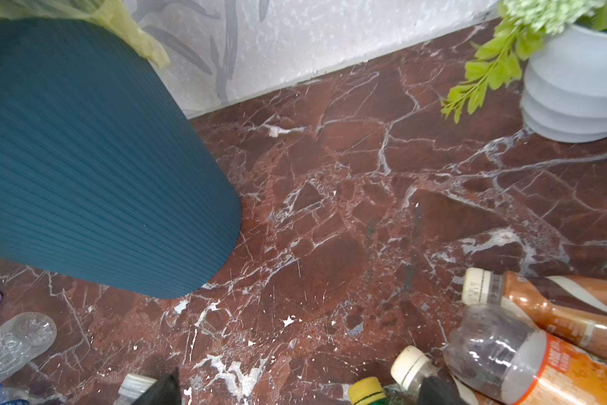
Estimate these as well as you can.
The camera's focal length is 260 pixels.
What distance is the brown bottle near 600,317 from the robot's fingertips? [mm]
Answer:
It's 224 mm.
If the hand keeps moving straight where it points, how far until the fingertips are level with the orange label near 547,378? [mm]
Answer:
52 mm along the approach axis.
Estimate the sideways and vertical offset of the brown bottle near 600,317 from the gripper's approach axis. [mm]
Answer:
It's 207 mm right and 39 mm down.
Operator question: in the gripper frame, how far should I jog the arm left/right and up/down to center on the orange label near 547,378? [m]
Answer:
Go 0.160 m right and 0.064 m down.
